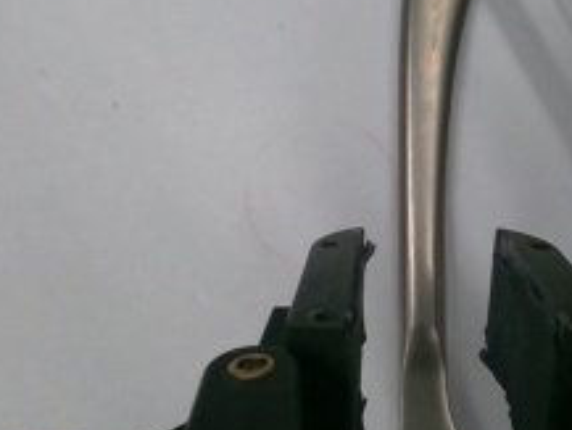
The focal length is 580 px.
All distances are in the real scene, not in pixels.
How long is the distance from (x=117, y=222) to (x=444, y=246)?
83 mm

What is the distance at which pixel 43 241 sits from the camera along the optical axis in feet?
0.51

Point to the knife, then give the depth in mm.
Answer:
[420,180], 140 mm

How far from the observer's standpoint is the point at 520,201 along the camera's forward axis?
13.7cm

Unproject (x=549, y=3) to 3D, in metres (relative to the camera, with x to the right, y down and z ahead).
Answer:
(0.069, -0.055, 0.143)

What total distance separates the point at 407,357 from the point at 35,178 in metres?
0.11

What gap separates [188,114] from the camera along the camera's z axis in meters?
0.15

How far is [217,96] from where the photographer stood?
154 millimetres

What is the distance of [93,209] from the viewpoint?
15.5 centimetres

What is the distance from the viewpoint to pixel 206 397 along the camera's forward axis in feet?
0.21

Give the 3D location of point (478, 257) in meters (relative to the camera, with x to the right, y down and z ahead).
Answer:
(0.048, 0.010, 0.136)

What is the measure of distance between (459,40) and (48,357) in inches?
5.15

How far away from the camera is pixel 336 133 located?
0.15 m

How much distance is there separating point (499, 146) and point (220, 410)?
105 millimetres

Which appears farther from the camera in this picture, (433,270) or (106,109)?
(106,109)

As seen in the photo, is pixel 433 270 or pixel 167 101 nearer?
pixel 433 270

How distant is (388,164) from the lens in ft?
0.47
